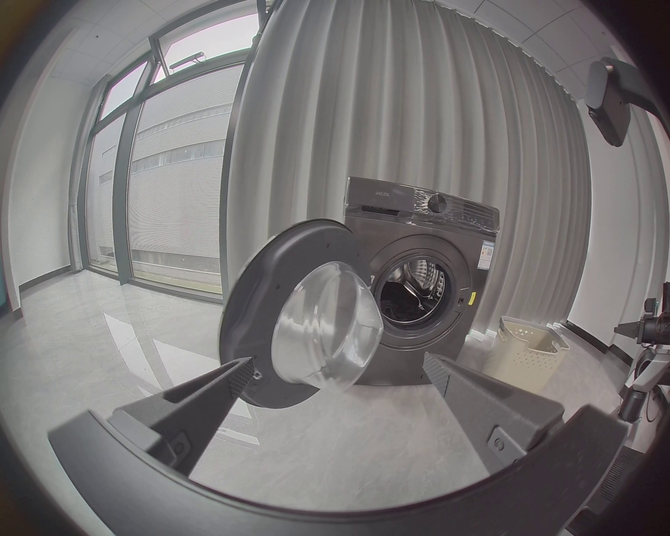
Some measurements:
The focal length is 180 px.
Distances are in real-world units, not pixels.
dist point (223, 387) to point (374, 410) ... 78 centimetres
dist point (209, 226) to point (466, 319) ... 166 centimetres
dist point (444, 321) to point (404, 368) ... 26 centimetres
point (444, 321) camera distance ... 64 centimetres
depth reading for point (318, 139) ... 83 centimetres
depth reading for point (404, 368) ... 69 centimetres
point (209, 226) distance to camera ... 118 centimetres
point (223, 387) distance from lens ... 7 centimetres
